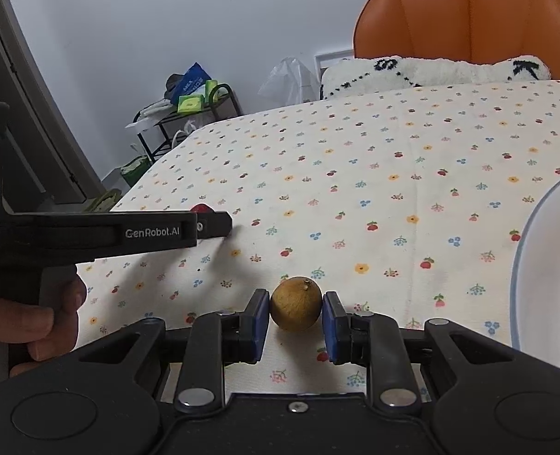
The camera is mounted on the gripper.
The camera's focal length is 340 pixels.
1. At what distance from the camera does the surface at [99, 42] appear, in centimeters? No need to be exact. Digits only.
179
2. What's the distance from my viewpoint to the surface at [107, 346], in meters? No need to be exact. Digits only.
0.08
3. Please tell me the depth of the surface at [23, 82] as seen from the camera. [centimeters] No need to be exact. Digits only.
193
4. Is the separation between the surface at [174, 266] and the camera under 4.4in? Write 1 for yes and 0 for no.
0
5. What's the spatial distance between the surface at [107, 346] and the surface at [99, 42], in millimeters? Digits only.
2404
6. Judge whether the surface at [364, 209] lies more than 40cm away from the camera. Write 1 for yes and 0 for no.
0
